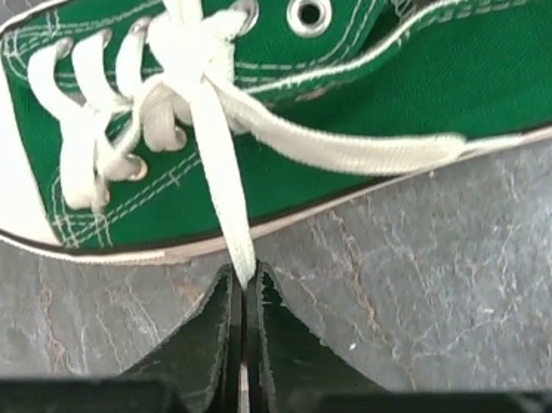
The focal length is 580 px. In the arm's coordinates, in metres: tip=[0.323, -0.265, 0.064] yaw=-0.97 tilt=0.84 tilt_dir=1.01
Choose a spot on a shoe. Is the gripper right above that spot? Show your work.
Shoe: pixel (527, 0)
Spot straight below the gripper: (312, 240)
Error right in the picture ~ 0.063 m
Error up in the picture ~ 0.065 m
Picture right, in the arm's axes = (cos(yaw), sin(yaw)) = (cos(-0.97), sin(-0.97)) = (0.565, -0.825)
Picture up, in the arm's axes = (-sin(yaw), cos(yaw)) = (0.825, 0.565)
Move = error right * picture right + error up * picture up = 0.063 * (0.565, -0.825) + 0.065 * (0.825, 0.565) = (0.089, -0.015) m
New position = tip + move = (0.323, -0.265) + (0.089, -0.015) = (0.412, -0.280) m
Length of the move = sqrt(0.089**2 + (-0.015)**2) = 0.090 m
Lined up (within 0.02 m)? 0.090 >= 0.02, so no
